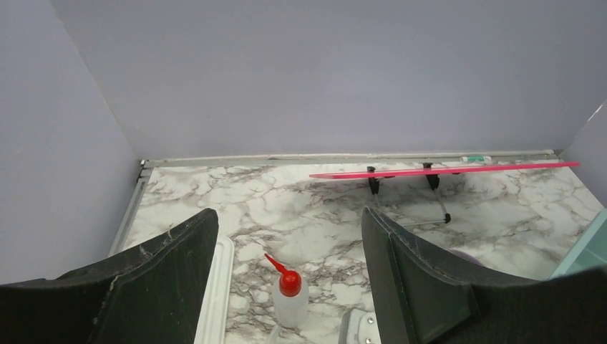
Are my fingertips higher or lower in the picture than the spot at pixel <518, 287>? higher
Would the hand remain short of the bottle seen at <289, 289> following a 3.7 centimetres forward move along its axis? yes
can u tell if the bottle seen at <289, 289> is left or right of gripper left
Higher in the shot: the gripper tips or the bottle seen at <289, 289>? the gripper tips
